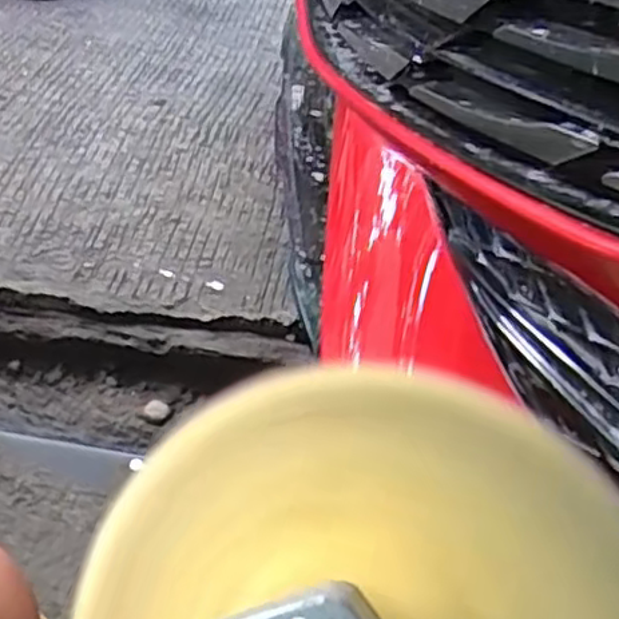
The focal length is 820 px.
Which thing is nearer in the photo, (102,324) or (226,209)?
(102,324)

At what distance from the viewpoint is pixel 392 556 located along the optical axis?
32.6 centimetres

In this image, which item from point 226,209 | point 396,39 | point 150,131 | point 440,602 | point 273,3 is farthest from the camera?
point 273,3

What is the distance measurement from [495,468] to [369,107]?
191 mm

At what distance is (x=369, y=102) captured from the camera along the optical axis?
16.79 inches

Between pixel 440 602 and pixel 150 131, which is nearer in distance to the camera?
pixel 440 602

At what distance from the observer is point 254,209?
1070 mm

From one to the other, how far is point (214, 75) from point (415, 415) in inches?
44.03

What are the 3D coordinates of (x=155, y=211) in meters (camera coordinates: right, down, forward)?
(-0.199, -0.126, 1.050)

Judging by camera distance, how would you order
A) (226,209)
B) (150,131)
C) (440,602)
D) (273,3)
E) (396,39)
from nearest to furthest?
(440,602) → (396,39) → (226,209) → (150,131) → (273,3)

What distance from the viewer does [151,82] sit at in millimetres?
1289

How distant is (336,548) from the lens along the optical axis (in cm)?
33.1

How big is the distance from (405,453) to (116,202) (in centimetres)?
79.6

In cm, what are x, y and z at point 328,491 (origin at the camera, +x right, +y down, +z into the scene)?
(0.7, 7.2, 34.0)

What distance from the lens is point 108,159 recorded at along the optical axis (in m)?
1.123

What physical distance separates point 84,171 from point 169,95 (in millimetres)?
252

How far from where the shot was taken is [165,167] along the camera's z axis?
1130 millimetres

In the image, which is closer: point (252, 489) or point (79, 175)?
point (252, 489)

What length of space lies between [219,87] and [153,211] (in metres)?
0.381

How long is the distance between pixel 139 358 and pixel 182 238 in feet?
0.592

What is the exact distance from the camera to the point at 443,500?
0.333m

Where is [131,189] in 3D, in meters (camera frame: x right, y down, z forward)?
(-0.238, -0.161, 1.081)

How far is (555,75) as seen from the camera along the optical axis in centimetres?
30.3
